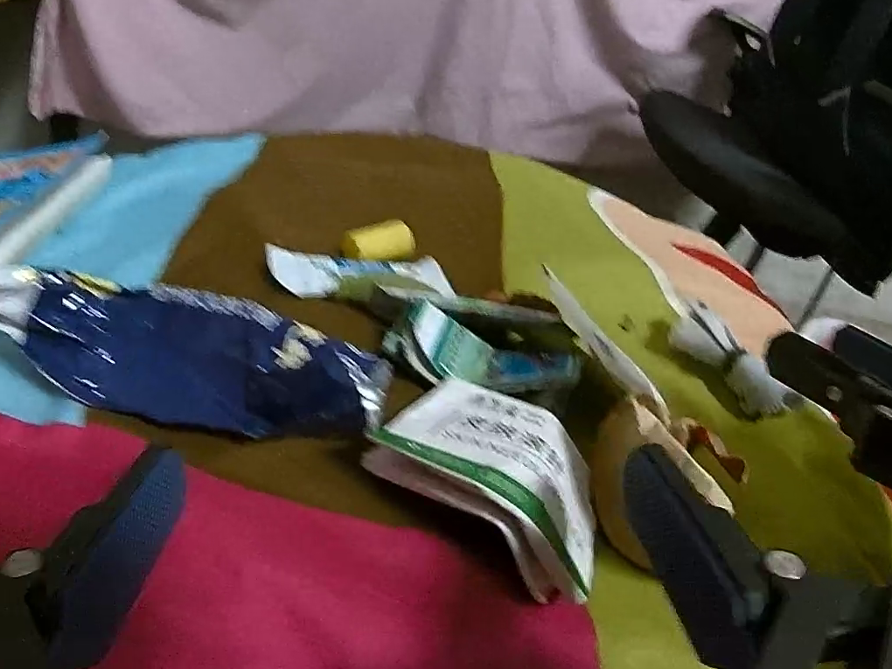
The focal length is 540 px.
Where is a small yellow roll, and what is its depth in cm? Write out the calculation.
Position in the image: (378, 236)
Edge pixels: (341, 240), (415, 240)
Size in pixels = 415 - 341 = 74 px
Real size ≈ 3.4 cm
Distance from the camera = focal length * real size / size in pixels = 540 * 3.4 / 74 = 24.8 cm
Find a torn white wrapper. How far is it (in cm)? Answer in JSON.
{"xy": [344, 272], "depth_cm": 21.0}
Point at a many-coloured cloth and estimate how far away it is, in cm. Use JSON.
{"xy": [310, 652], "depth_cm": 10.0}
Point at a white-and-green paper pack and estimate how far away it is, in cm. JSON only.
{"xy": [500, 477], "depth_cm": 12.0}
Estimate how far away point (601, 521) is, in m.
0.142
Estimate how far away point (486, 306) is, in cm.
19.2
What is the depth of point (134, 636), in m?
0.092
